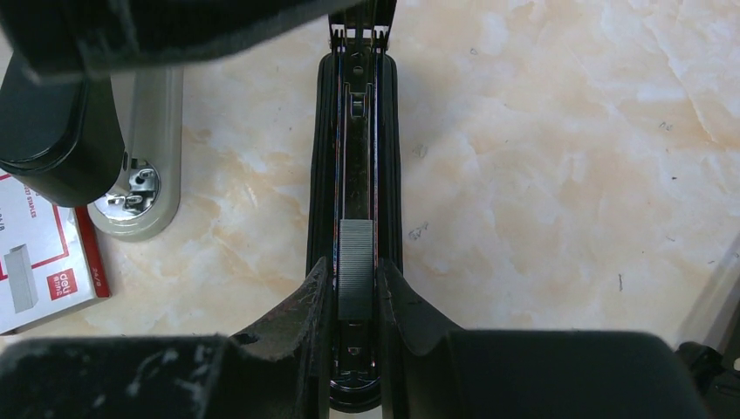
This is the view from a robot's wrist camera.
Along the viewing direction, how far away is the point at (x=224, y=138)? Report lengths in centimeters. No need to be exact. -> Around 18 cm
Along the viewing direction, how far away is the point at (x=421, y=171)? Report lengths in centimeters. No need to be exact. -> Around 17 cm
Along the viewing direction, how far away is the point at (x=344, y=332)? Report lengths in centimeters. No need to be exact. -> Around 12 cm
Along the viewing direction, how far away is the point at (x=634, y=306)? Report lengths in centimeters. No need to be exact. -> Around 16 cm
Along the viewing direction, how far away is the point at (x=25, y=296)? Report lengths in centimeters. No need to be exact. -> Around 15 cm
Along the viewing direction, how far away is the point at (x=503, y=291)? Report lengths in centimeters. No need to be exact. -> Around 16 cm
